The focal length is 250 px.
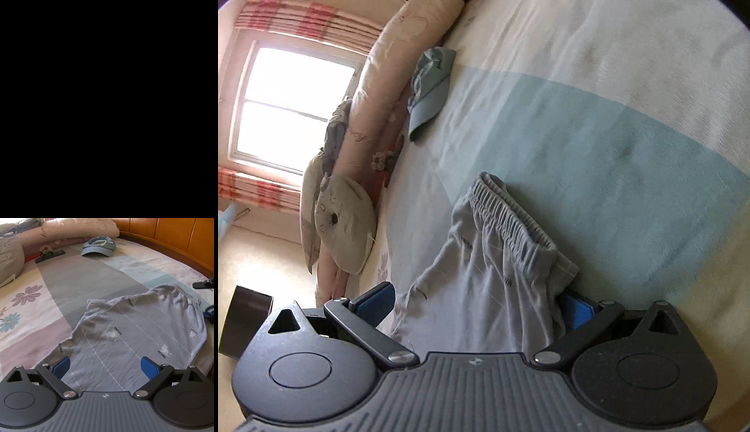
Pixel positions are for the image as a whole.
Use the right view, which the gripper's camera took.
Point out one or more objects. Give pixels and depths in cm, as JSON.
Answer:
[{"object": "shorts", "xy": [493, 266], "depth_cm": 19.2}]

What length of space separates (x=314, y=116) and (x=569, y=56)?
2786mm

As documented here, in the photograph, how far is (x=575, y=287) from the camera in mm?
135

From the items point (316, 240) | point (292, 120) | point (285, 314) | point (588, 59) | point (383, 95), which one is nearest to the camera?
point (285, 314)

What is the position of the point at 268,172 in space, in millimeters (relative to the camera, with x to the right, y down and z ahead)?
(-2384, -654, 2053)

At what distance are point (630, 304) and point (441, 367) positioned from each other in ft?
0.33

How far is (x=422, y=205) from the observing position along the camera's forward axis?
15.77 inches

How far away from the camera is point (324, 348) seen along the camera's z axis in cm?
5.4

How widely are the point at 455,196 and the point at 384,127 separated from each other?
63.2 cm

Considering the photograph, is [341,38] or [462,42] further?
[341,38]

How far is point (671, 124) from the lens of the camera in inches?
3.67

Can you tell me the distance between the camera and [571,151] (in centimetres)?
15.6

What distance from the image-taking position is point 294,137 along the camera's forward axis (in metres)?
2.07

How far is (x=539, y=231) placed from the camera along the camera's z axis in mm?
145

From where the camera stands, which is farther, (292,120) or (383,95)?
(292,120)

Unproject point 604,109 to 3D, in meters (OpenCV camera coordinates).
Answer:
(0.084, -0.079, 0.135)

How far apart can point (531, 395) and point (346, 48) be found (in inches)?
100.89

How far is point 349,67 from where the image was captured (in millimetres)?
1860
